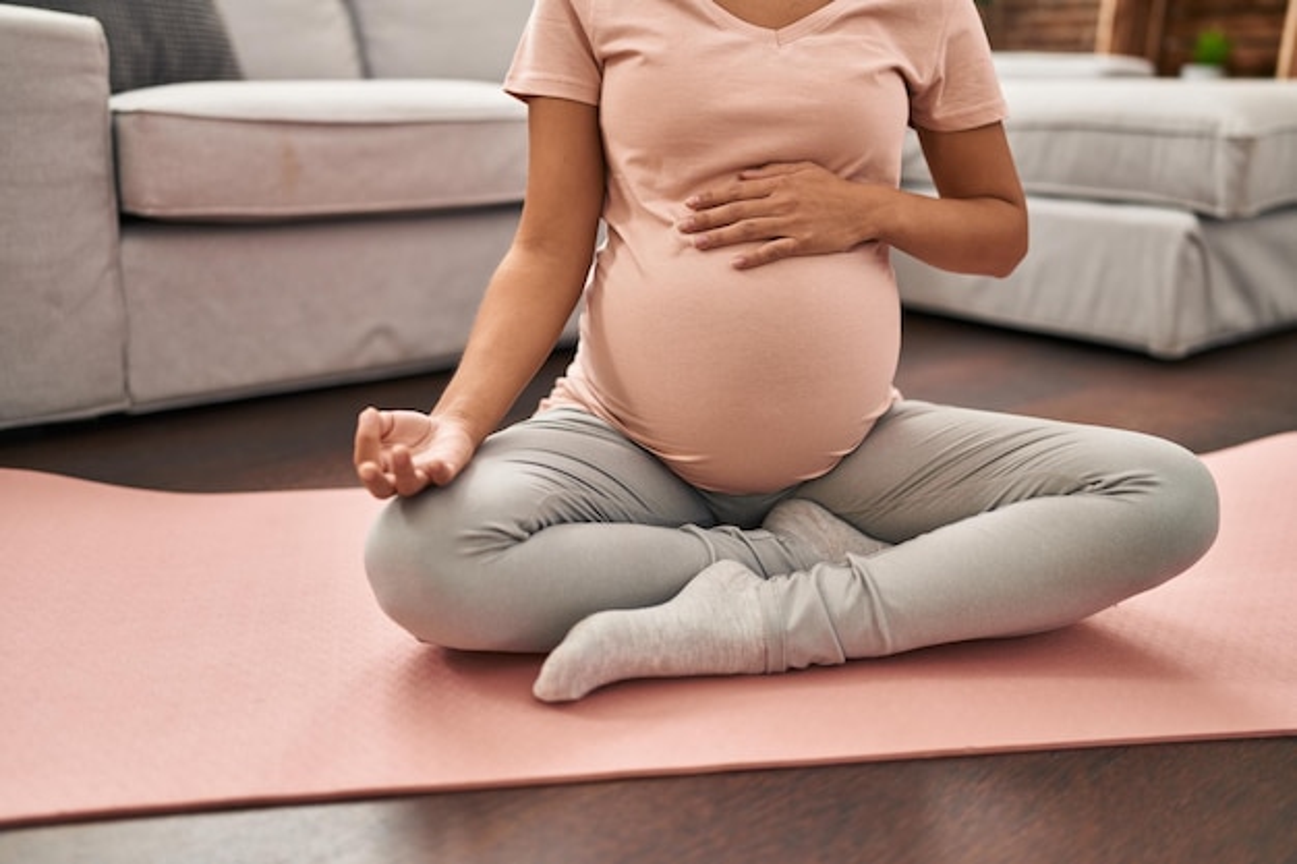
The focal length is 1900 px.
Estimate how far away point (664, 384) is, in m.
1.575
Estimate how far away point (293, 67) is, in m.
3.016
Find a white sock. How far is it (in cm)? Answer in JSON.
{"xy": [664, 639], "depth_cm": 149.3}
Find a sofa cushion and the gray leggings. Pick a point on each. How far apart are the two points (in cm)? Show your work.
Sofa cushion: pixel (315, 148), depth ≈ 244.2 cm
Gray leggings: pixel (896, 490), depth ≈ 163.8 cm
Difference across the image ≈ 76.5 cm
Depth difference = 244.2 - 163.8 = 80.4 cm
Total distance = √(difference across the image² + depth difference²) = √(76.5² + 80.4²) = 111.0 cm
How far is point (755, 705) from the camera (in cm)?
148.9
